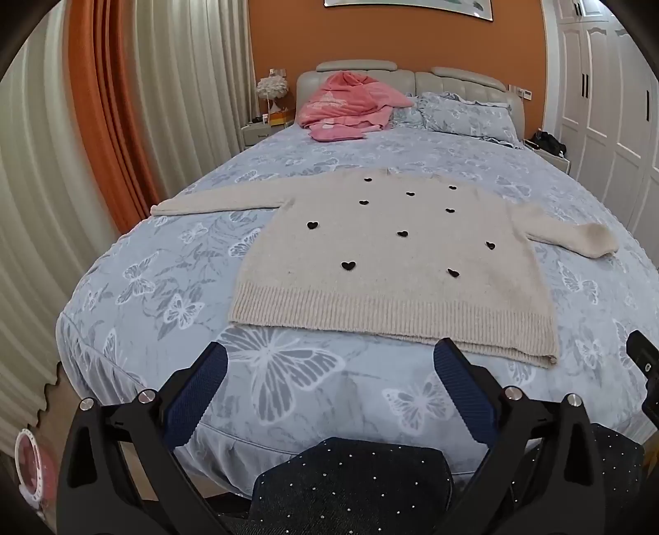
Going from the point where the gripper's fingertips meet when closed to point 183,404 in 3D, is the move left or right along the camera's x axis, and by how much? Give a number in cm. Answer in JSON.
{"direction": "left", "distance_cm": 4.9}

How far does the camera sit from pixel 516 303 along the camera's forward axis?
0.953ft

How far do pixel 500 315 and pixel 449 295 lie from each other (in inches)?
3.15

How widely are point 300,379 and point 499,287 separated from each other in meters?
0.308

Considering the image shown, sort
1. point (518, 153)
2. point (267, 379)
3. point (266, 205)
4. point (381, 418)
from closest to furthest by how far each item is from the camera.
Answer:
1. point (381, 418)
2. point (267, 379)
3. point (266, 205)
4. point (518, 153)

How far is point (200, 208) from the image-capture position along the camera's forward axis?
57.0 cm

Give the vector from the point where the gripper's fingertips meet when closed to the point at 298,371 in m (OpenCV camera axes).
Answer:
(-0.031, 0.075, 0.118)

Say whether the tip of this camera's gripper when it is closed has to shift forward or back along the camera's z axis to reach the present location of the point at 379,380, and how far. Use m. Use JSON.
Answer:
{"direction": "forward", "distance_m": 0.105}

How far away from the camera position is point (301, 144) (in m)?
1.023

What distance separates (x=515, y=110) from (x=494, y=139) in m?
0.583

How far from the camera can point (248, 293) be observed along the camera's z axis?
0.337 meters

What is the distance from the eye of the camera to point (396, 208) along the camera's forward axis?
0.508 meters

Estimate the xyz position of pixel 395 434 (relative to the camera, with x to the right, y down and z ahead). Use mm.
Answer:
(62, 155, 191)

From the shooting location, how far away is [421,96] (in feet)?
4.362

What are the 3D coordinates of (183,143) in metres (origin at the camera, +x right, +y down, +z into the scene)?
(-0.920, -0.781, 1.260)

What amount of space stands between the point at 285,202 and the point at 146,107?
1.194 meters

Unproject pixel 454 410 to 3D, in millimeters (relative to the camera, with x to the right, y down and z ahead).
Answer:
(124, 142, 199)

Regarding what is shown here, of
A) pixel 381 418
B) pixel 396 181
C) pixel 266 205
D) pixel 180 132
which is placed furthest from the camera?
pixel 180 132

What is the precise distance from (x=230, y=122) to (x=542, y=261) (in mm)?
2111

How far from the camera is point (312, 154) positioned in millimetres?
875

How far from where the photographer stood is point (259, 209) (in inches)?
20.93

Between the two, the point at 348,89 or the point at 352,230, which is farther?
the point at 348,89

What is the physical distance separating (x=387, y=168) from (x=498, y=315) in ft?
1.837

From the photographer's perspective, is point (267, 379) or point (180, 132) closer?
point (267, 379)

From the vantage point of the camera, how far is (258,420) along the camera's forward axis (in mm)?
211

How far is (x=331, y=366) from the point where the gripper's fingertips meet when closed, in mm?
139

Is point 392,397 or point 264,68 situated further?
point 264,68
